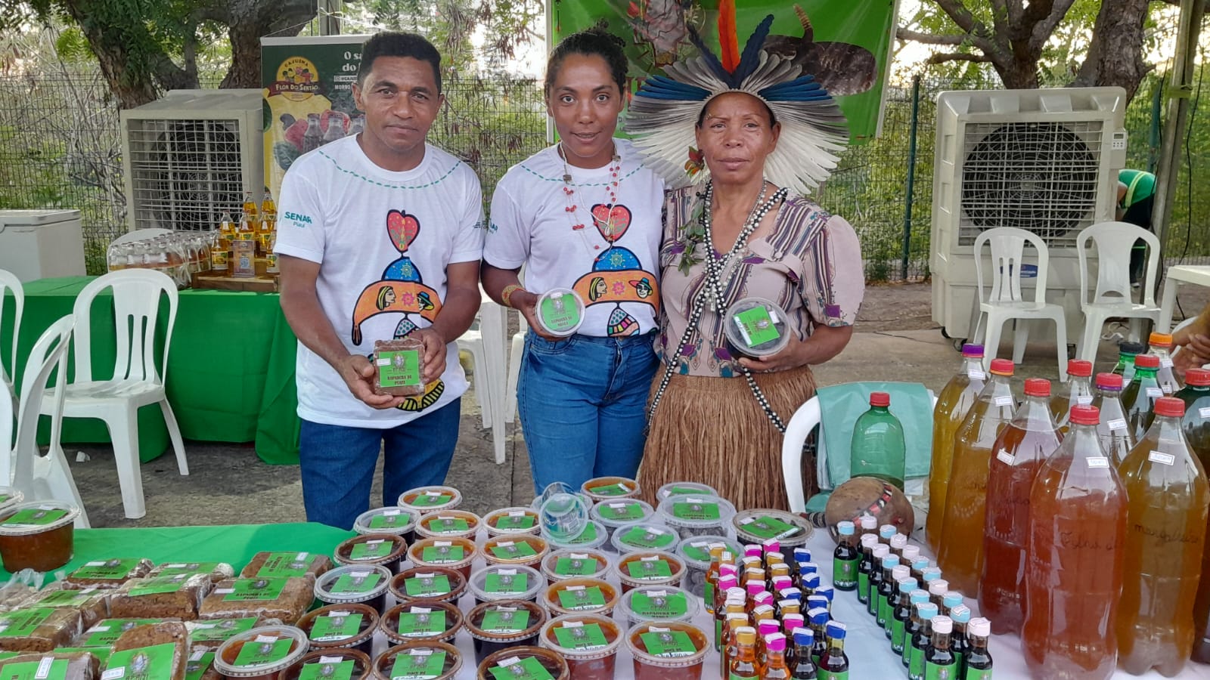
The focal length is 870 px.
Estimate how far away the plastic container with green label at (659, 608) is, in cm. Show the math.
Edge pixels: (621, 609), (698, 602)
Real size: about 12.3 cm
Apparent size = sqrt((698 - 621)^2 + (609 - 602)^2) = 77 px
Distance from the camera = focal length * real size / apparent size = 870 * 12.3 / 77 = 139.0 cm
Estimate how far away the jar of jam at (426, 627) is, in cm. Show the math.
Edge pixels: (380, 626), (462, 619)
Real size: about 12.9 cm
Apparent size = sqrt((462 - 380)^2 + (626 - 619)^2) = 82 px
Distance from the camera = focal length * real size / apparent size = 870 * 12.9 / 82 = 136.9 cm
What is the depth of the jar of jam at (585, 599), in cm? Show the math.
Edge pixels: (542, 597), (618, 596)
Real size: about 12.4 cm
Apparent size = sqrt((618 - 542)^2 + (597 - 596)^2) = 76 px
Distance from the camera = focal length * real size / apparent size = 870 * 12.4 / 76 = 141.9 cm
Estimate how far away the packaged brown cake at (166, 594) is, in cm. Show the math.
Edge pixels: (111, 596), (204, 596)
Real size: about 15.2 cm
Apparent size = 204 - 111 = 93 px
Distance from the camera = focal length * real size / apparent size = 870 * 15.2 / 93 = 142.2 cm
